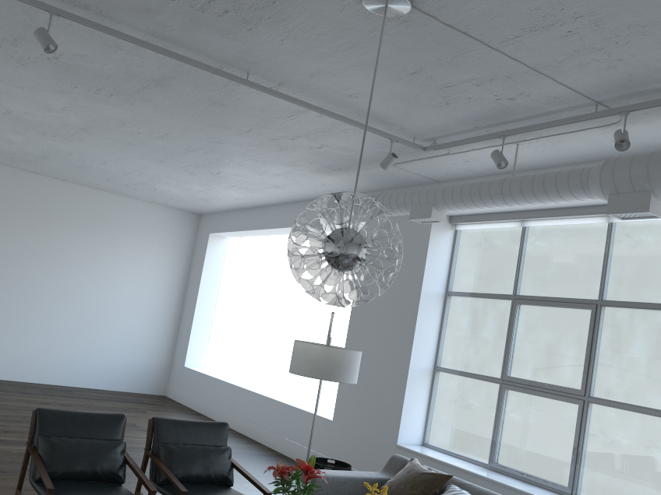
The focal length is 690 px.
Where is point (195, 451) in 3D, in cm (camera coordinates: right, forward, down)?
(-101, 516, 153)

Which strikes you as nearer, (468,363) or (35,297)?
(35,297)

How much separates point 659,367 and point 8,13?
17526 millimetres

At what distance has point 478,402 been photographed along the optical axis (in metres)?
14.8

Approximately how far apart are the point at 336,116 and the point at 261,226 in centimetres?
512

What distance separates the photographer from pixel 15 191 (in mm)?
10715

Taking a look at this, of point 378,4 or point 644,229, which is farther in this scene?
point 644,229

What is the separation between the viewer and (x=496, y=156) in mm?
4922

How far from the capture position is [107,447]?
4.81m

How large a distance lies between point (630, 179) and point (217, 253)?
8502 millimetres

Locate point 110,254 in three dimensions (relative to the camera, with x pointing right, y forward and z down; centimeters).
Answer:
(-365, 1147, 11)

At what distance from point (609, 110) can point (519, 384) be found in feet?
8.86

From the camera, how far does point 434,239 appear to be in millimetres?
6968

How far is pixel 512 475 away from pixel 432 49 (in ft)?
12.3

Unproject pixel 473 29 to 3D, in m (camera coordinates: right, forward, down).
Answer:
(0.74, 3.62, -1.14)

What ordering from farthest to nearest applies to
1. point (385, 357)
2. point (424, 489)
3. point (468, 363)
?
point (468, 363) → point (385, 357) → point (424, 489)

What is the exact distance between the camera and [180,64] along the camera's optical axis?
193 inches

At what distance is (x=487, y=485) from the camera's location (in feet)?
18.5

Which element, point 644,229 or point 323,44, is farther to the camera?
point 644,229

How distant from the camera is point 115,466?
4.76 meters

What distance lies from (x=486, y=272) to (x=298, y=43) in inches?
505

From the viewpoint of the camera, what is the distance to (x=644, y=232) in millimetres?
18514

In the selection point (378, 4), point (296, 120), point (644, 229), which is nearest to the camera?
point (378, 4)
